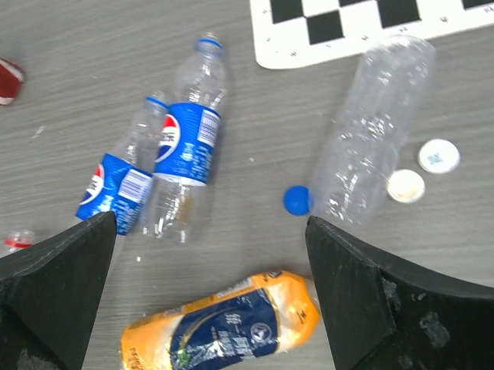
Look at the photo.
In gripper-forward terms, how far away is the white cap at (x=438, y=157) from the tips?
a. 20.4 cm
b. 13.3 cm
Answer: b. 13.3 cm
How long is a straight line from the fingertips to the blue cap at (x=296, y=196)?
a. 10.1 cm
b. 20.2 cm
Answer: b. 20.2 cm
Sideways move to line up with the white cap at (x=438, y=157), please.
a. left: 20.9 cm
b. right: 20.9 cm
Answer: b. right: 20.9 cm
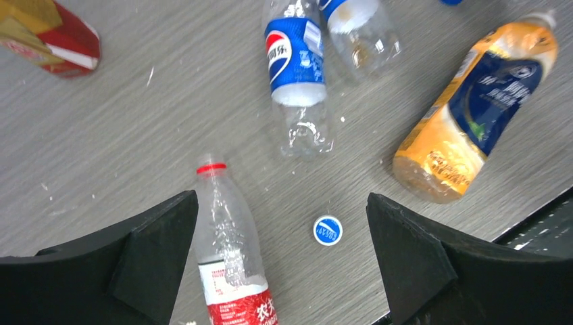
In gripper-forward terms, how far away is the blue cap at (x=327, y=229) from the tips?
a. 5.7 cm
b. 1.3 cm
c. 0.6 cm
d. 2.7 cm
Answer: a. 5.7 cm
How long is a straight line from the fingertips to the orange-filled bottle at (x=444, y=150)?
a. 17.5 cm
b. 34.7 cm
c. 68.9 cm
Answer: a. 17.5 cm
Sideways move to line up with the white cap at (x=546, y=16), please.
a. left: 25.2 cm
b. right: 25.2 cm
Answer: b. right: 25.2 cm
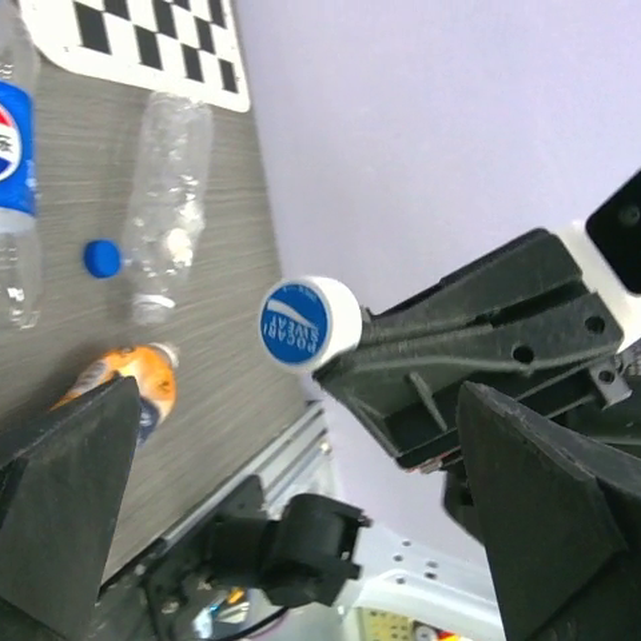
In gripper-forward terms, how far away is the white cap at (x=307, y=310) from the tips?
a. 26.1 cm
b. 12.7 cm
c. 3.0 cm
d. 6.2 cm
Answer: c. 3.0 cm
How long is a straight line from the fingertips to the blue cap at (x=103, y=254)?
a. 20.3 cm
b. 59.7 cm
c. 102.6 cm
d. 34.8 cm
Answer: d. 34.8 cm
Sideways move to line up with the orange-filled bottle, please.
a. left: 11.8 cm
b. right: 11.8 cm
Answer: a. left: 11.8 cm
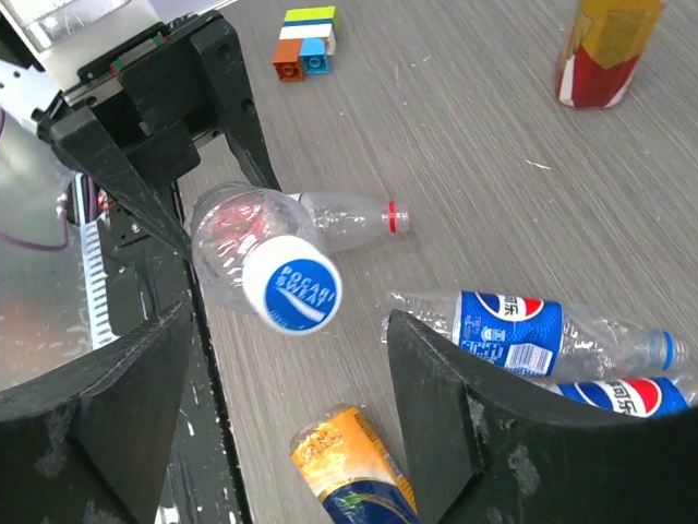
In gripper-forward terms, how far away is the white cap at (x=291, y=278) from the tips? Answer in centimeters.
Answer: 1.0 cm
